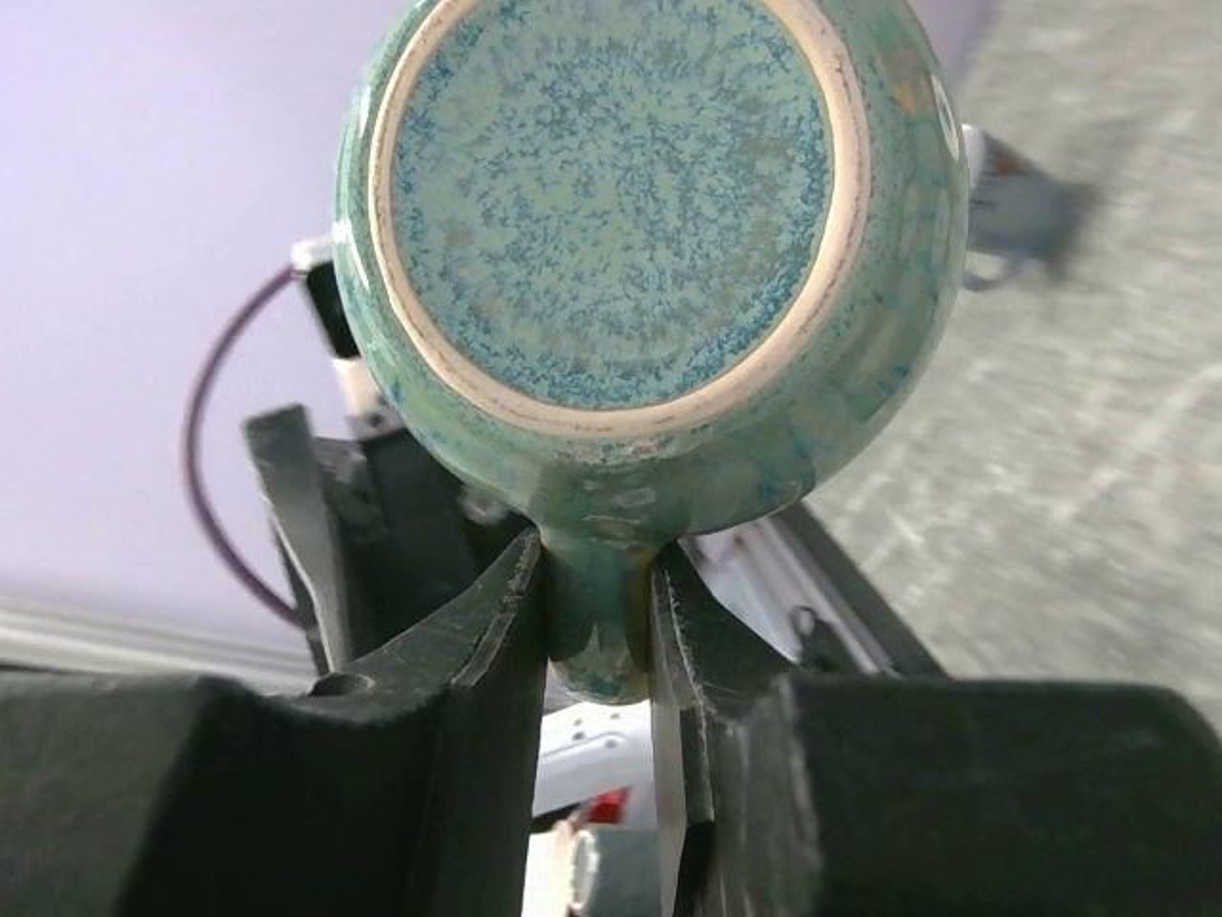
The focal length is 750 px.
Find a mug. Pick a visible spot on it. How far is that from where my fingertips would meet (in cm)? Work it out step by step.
Where the fingertips would meet: at (598, 548), depth ≈ 14.9 cm
Mug: at (652, 237), depth ≈ 9.8 cm
Ahead = object depth - fingertip depth = 9.8 - 14.9 = -5.1 cm
Right of the fingertips ≈ 0.9 cm
Down from the fingertips ≈ -4.7 cm
Straight-line distance = sqrt(ahead^2 + right^2 + down^2) = sqrt((-5.1)^2 + 0.9^2 + (-4.7)^2) = 7.0 cm
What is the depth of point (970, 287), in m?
0.544
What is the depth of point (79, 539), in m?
0.703
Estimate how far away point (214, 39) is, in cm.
57.1
